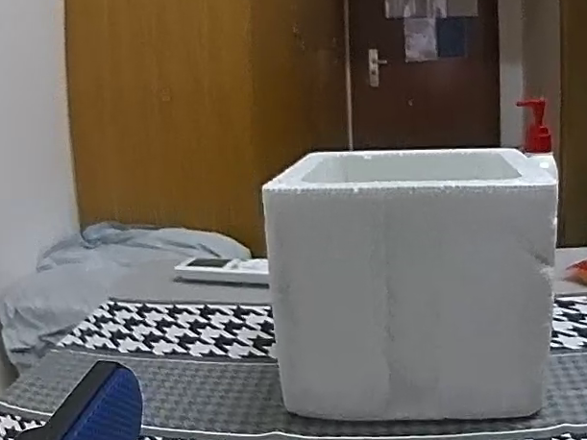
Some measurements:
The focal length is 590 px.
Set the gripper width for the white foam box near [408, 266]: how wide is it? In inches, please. 6.8
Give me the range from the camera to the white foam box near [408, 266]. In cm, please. 34.9
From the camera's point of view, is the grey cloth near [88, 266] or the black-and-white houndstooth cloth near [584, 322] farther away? grey cloth
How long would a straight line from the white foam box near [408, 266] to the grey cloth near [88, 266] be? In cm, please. 132.6
